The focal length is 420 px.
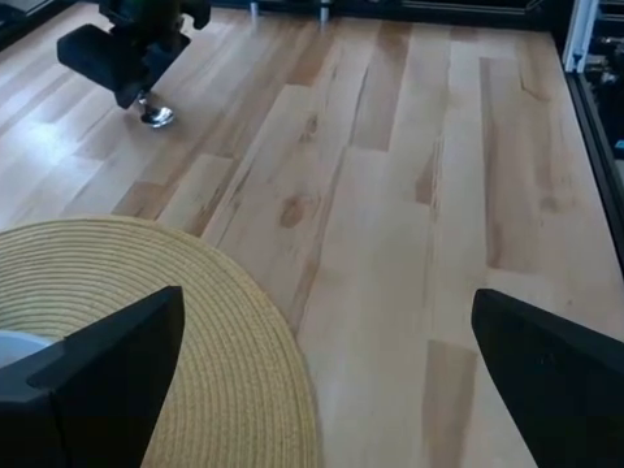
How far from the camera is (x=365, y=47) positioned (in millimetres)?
569

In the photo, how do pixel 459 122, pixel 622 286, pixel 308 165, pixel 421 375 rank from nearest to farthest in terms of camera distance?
pixel 421 375
pixel 622 286
pixel 308 165
pixel 459 122

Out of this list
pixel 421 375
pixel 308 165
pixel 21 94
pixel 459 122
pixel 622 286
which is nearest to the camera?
pixel 421 375

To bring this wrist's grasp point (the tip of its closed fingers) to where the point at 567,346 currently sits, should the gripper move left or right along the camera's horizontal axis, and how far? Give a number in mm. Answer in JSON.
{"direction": "right", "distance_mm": 40}

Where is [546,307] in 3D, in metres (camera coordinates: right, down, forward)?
(0.166, 0.052, 0.302)

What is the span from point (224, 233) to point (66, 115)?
0.905ft

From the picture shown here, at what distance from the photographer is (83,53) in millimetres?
361

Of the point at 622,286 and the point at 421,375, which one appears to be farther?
the point at 622,286

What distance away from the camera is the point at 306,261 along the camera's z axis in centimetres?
33.0

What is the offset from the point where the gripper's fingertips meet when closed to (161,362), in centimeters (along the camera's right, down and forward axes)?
(-3.9, 0.8, -2.0)

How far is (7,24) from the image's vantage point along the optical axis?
1.990ft

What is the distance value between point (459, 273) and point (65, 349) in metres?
0.296

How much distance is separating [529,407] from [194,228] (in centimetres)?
30.6

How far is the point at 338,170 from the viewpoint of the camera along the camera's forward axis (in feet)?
1.317

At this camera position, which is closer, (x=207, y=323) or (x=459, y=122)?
(x=207, y=323)

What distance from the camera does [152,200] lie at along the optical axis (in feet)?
1.234

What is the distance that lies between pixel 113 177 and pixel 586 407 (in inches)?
16.25

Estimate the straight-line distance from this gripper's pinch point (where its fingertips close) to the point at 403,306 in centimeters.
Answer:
20.4

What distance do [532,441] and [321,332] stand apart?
0.681 ft

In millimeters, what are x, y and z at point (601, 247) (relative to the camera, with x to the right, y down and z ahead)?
(228, 11, 337)

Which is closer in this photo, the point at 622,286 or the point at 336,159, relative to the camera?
the point at 622,286

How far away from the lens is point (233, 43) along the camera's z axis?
584 millimetres

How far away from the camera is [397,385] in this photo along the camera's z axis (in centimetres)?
26.4

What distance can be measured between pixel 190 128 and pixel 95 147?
0.100 metres

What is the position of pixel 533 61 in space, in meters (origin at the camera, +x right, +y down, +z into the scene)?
(0.279, -0.217, 0.537)

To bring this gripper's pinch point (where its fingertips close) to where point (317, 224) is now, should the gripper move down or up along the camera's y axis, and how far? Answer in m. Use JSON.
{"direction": "up", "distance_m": 0.028}

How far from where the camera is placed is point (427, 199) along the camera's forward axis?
0.375m
